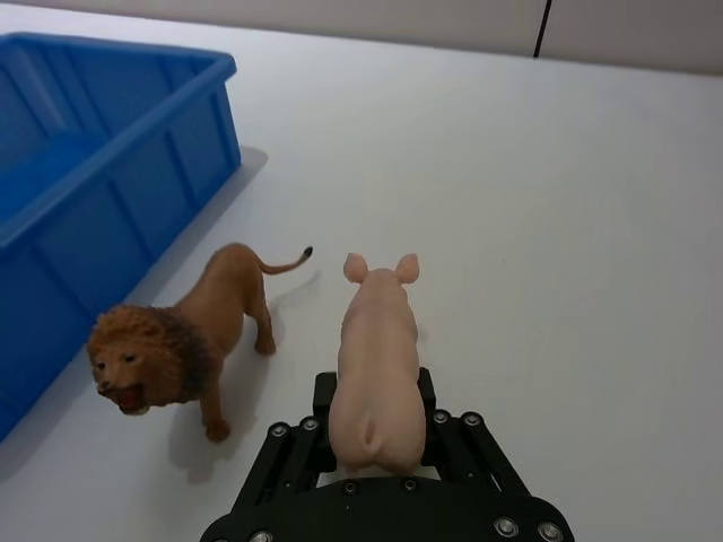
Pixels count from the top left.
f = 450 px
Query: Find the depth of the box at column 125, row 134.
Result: Roughly 20.9 centimeters.
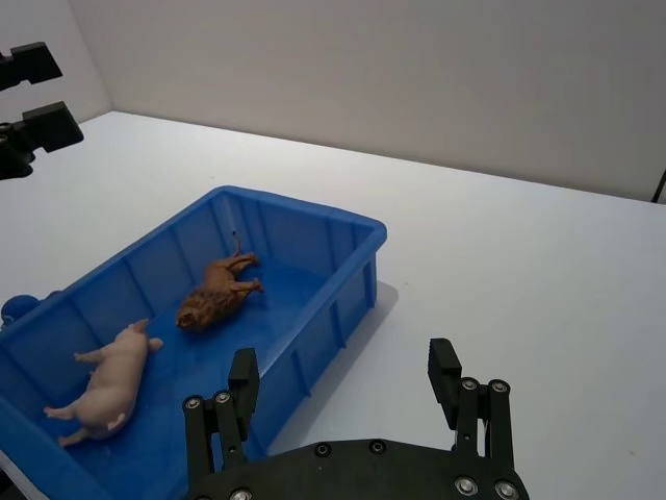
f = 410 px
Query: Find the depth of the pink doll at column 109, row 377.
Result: Roughly 27.0 centimeters.
